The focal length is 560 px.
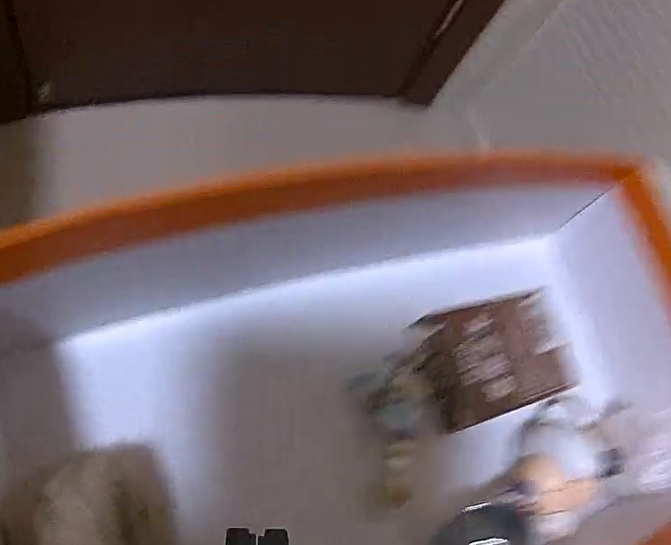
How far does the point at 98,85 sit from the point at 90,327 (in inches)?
32.06

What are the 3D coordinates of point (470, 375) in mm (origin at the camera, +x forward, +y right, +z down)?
(198, 50, 36)

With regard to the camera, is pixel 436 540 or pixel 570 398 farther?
pixel 570 398

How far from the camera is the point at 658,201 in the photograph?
220 millimetres

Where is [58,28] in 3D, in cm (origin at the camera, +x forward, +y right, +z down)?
(70.0, -38.3, -38.9)

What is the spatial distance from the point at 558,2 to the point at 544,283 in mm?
739

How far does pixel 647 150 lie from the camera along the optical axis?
677 mm

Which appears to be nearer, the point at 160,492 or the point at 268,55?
the point at 160,492

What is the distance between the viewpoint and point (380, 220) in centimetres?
19.1

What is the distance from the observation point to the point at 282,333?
7.81 inches

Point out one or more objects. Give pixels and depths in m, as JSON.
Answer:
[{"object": "small doll", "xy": [558, 468], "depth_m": 0.196}, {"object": "brown packet", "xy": [496, 361], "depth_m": 0.205}]

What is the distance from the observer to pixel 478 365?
20.1 centimetres

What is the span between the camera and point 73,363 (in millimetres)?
169

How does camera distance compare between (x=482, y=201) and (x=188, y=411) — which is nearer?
(x=188, y=411)

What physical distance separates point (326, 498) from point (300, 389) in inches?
1.55

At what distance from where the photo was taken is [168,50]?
32.57 inches

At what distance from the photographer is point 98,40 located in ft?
2.471

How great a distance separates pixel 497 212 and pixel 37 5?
73.0 cm
